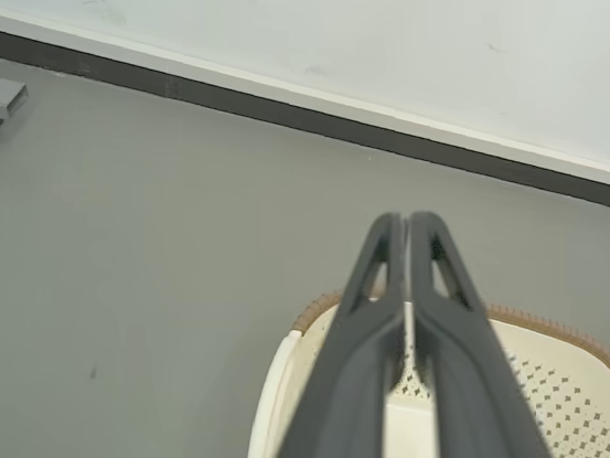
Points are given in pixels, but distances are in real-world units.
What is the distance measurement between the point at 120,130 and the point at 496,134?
48.9 cm

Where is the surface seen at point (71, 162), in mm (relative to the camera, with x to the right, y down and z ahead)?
(-265, -78, 661)

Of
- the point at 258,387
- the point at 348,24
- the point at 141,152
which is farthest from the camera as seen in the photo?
the point at 141,152

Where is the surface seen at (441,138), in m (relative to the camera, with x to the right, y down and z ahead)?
(0.186, -0.124, 0.711)

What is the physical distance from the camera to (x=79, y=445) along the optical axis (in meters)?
0.483

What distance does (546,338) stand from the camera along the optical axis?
43.8 centimetres

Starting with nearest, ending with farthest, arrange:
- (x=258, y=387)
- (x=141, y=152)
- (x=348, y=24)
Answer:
(x=258, y=387)
(x=348, y=24)
(x=141, y=152)

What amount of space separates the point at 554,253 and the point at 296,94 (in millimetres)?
405

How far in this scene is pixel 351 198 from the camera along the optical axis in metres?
0.695

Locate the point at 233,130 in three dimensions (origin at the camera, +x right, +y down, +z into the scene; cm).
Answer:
(-9.4, -13.2, 73.4)

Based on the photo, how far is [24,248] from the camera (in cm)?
58.7

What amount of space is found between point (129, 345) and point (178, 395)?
0.223 feet

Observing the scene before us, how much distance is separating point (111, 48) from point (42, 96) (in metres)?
0.107

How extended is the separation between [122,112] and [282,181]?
0.735ft

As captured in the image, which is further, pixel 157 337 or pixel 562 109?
pixel 562 109

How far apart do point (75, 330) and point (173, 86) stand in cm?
34.2

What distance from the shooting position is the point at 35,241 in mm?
593

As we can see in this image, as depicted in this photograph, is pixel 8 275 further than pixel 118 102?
No

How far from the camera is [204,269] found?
1.968 feet

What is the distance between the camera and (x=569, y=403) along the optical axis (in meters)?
0.459

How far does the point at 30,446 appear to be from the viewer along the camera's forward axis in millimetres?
478

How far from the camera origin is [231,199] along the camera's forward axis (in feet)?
2.176

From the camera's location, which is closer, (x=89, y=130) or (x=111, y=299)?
(x=111, y=299)
